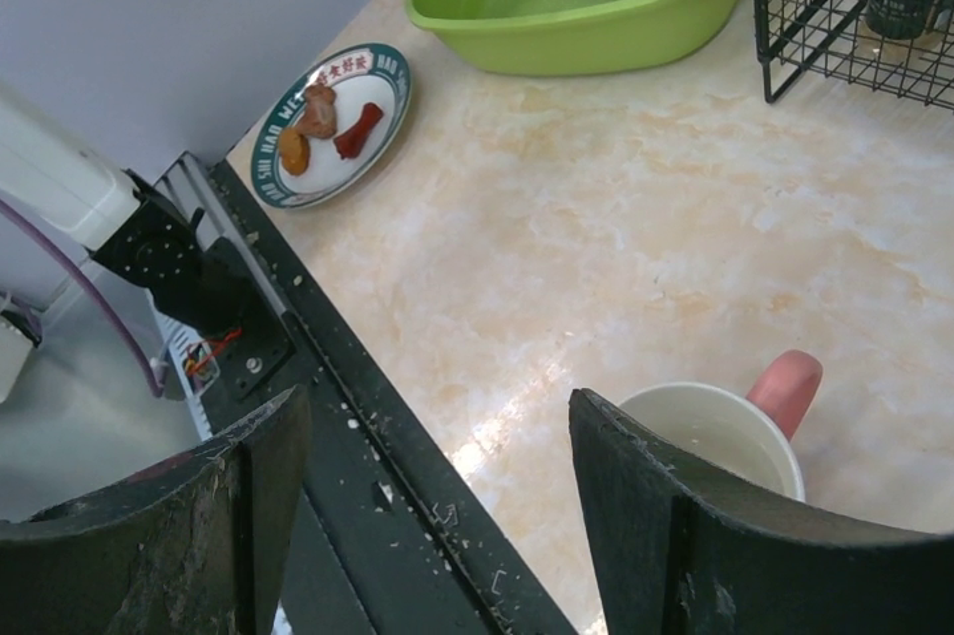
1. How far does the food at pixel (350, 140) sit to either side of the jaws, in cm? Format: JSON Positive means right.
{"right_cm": -9.4}
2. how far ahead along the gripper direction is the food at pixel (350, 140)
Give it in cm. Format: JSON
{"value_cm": 40.0}
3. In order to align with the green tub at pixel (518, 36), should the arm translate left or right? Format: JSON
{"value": "right"}
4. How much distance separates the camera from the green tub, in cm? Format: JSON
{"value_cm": 43.2}
